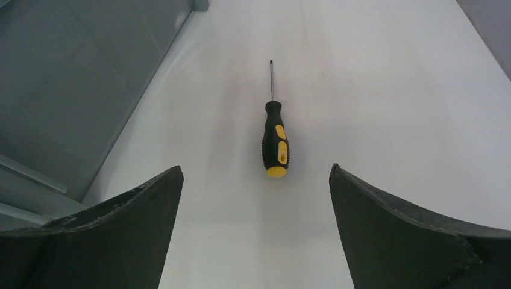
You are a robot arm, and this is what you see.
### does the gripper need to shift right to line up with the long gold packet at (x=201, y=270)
I can't answer that: there isn't a long gold packet in the photo.

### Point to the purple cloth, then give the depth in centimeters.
There isn't a purple cloth in this view.

